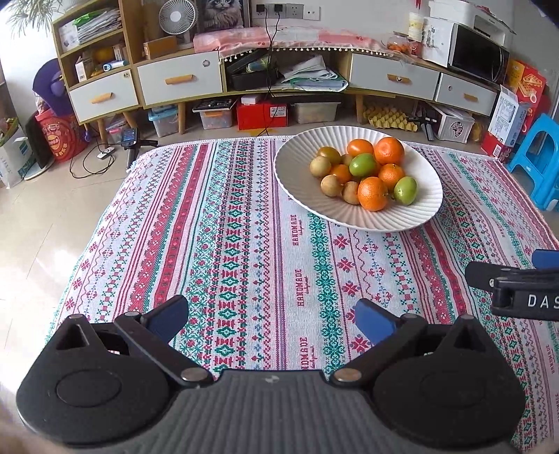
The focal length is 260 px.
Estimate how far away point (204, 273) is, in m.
0.254
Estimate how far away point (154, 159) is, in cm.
39.9
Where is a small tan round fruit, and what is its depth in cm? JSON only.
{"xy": [331, 186], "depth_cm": 28.3}
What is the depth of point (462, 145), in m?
1.100
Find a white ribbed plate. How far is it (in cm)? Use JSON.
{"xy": [292, 161], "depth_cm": 31.6}
